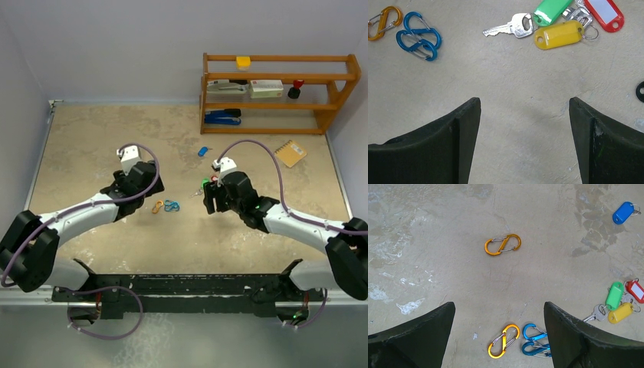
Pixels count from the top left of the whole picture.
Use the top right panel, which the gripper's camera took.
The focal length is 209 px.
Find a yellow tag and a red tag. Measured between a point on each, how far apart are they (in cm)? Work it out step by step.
Yellow tag: at (558, 35), depth ≈ 20.4 cm
Red tag: at (603, 8), depth ≈ 19.9 cm
Offset across the image ≈ 4.9 cm
Depth offset = 20.4 - 19.9 = 0.5 cm
Distance = sqrt(offset across the image^2 + depth offset^2) = sqrt(4.9^2 + 0.5^2) = 4.9 cm
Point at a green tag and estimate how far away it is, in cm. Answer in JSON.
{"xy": [553, 4], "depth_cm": 20.5}
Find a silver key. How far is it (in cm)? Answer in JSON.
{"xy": [512, 26], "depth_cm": 21.3}
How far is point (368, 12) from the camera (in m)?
0.237
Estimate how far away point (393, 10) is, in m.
0.232
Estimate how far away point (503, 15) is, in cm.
21.6
